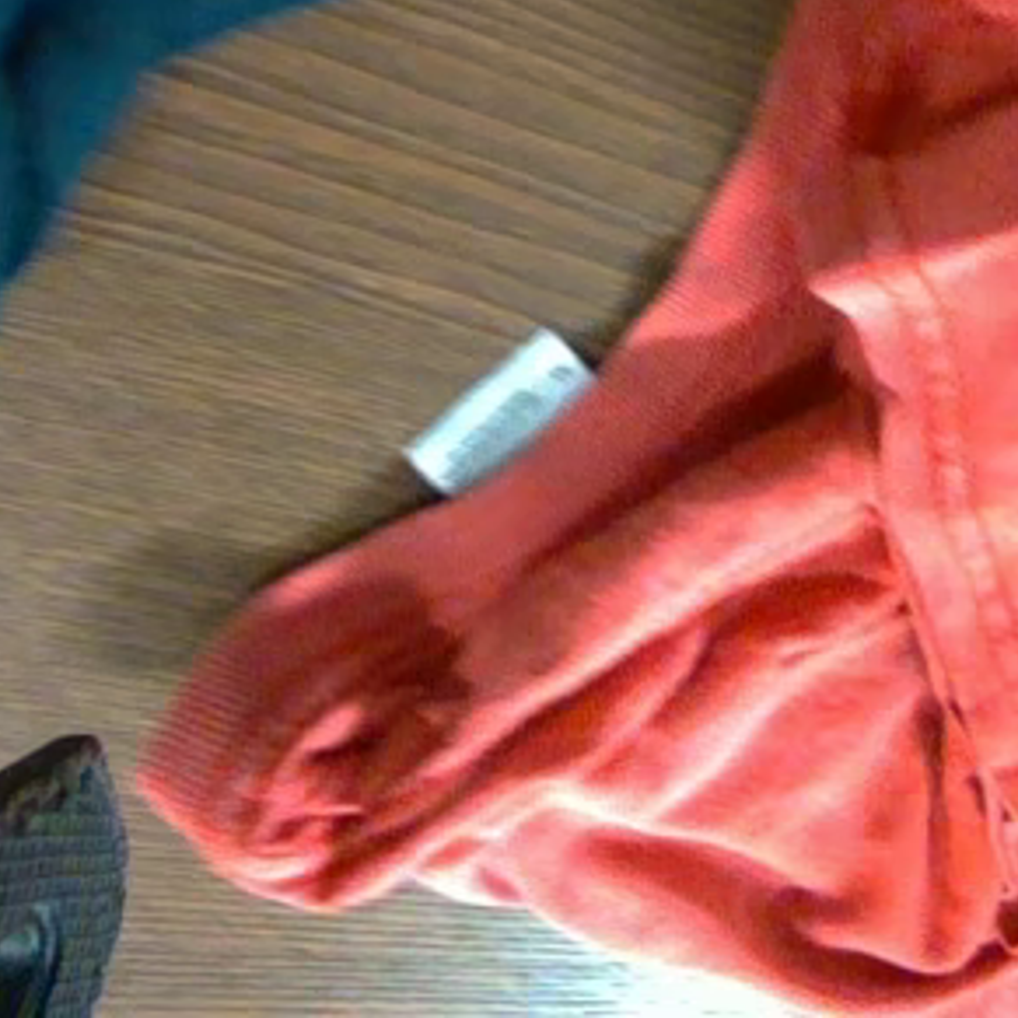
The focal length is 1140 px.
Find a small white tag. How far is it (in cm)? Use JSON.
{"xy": [512, 404], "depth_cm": 19.9}
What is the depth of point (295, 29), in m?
0.175
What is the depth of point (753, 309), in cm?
20.0
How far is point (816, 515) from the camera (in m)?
0.199
